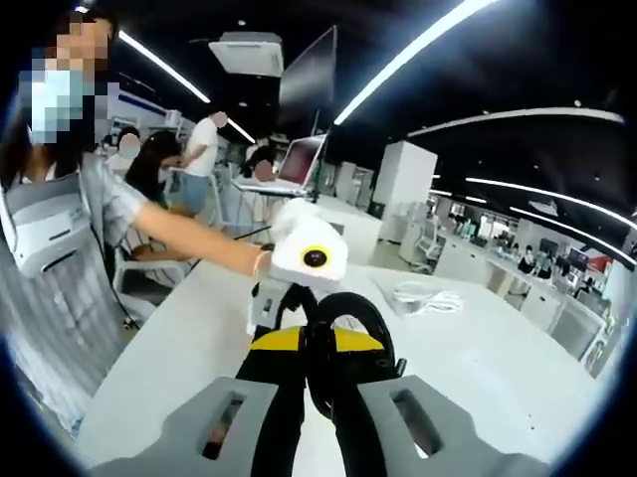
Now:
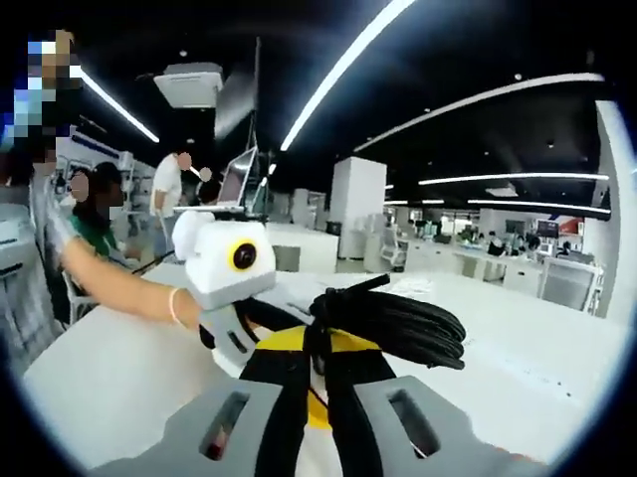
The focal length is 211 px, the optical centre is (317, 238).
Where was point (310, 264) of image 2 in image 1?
[350, 243]
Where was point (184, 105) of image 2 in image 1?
[240, 71]
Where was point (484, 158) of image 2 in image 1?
[532, 171]
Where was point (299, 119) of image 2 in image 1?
[357, 97]
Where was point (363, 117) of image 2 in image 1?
[421, 105]
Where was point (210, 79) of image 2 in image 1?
[269, 48]
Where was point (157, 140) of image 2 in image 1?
[208, 101]
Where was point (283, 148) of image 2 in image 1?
[337, 122]
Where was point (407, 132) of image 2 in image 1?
[462, 128]
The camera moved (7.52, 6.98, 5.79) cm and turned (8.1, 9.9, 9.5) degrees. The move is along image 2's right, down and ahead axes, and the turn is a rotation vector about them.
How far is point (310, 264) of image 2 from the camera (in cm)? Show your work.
In image 1: (350, 243)
Lens distortion: small
With the camera's turn undone = (350, 243) rotated by (-8.1, -9.9, -9.5) degrees = (316, 270)
Disparity in x = 316 - 310 = 6 px, too small to triangulate
Depth by eye ~ 213.7 cm
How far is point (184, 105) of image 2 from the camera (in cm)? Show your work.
In image 1: (240, 71)
Lens distortion: too large to triangulate
Depth by eye ~ 223.8 cm
